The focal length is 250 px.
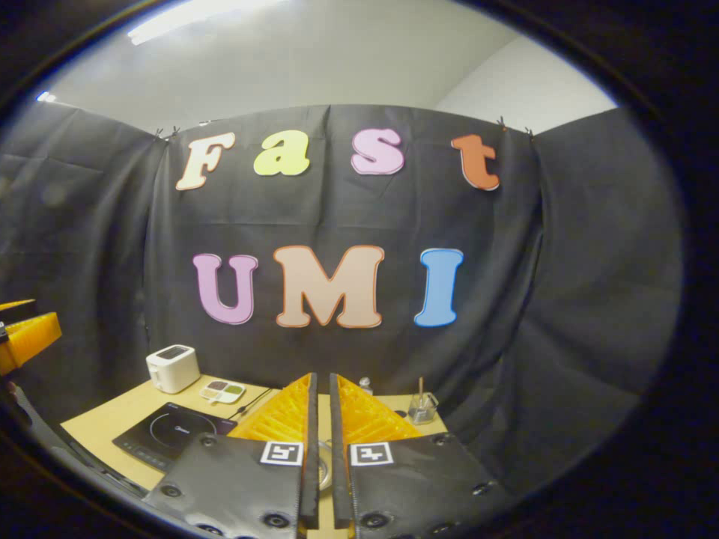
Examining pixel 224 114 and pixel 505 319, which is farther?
pixel 224 114

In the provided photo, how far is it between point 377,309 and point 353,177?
0.54 meters

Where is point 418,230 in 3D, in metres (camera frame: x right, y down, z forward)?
(0.209, -0.153, 0.820)

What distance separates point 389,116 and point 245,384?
4.630 feet

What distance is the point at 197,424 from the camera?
42.1 cm

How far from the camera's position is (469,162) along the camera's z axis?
82.4 cm

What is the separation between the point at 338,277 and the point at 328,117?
29.66 inches

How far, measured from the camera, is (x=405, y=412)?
2.324 feet

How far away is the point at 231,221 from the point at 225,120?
62.2 centimetres

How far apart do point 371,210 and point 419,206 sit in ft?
0.58

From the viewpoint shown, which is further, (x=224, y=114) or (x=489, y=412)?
(x=224, y=114)

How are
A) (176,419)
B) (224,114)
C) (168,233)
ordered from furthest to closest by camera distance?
1. (224,114)
2. (168,233)
3. (176,419)

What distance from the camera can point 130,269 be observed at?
2.188ft

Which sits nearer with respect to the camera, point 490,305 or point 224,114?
point 490,305

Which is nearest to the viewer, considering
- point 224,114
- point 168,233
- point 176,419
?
point 176,419

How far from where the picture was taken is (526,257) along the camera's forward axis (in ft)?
2.68

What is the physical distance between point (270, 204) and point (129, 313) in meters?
0.82

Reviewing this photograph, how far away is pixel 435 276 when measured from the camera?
2.695ft

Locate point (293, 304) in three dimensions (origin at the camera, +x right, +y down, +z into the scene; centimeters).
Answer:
(-22.8, 13.8, 80.0)

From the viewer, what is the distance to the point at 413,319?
826 mm

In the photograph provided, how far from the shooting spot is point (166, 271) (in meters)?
0.76

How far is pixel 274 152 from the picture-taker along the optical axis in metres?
0.81

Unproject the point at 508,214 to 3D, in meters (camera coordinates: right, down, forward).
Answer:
(0.612, -0.252, 0.819)
